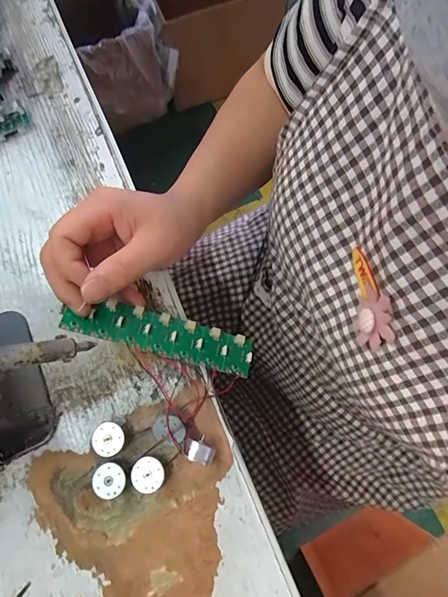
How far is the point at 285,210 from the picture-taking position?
0.284 metres

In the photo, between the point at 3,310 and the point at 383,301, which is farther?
the point at 3,310

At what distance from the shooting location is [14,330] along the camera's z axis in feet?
0.991

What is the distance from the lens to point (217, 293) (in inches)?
17.71

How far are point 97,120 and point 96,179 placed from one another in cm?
6.6

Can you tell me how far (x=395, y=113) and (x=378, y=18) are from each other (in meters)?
0.054

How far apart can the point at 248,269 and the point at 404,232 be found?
26.2 cm

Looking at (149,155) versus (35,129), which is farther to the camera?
(149,155)

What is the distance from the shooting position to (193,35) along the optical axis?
101.4 centimetres

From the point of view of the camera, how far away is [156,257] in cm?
25.1

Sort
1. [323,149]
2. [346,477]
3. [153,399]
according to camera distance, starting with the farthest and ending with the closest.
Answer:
[346,477] > [153,399] > [323,149]

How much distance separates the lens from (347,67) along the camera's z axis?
22.9cm

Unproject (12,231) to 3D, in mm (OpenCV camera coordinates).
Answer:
(-186, -59, 329)

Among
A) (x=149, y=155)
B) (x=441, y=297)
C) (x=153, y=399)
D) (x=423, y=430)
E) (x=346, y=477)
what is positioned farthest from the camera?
(x=149, y=155)

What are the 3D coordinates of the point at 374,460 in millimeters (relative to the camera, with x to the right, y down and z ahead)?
(175, 188, 436)

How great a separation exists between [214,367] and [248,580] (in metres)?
0.141

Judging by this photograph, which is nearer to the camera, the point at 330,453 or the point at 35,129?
the point at 35,129

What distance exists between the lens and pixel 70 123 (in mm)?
365

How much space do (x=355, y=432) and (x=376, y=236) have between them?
255 mm

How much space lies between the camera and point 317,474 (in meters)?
0.444

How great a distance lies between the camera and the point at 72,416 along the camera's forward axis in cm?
28.0

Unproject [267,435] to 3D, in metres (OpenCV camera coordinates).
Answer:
(0.055, 0.171, 0.465)

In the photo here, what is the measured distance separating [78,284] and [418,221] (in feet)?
0.674
